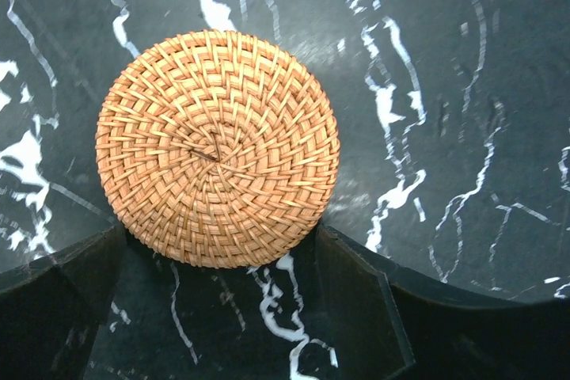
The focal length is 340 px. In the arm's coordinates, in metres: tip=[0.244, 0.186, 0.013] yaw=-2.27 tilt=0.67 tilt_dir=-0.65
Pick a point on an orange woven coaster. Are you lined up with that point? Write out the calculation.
Orange woven coaster: at (217, 144)
Going straight down, the gripper lands at: (217, 234)
Offset right in the image ~ 0.001 m
Offset up in the image ~ 0.039 m
Image right, in the arm's axes = (cos(yaw), sin(yaw)) = (cos(-2.27), sin(-2.27)) = (-0.644, -0.765)
Image up, in the arm's axes = (-sin(yaw), cos(yaw)) = (0.765, -0.644)
Move = offset right * image right + offset up * image up = 0.001 * (-0.644, -0.765) + 0.039 * (0.765, -0.644) = (0.029, -0.026) m
Target = tip + move = (0.244, 0.186) + (0.029, -0.026) = (0.273, 0.160) m
Length of the move = sqrt(0.029**2 + (-0.026)**2) = 0.039 m
Lined up (within 0.02 m)? 0.039 >= 0.02, so no
